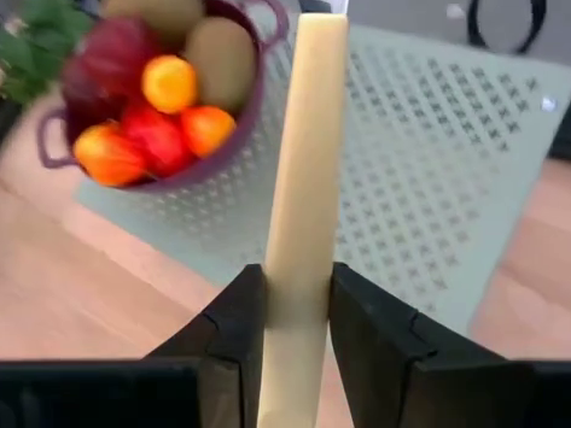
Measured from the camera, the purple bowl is 9.2 inches away.
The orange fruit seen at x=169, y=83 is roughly 1.2 inches across.
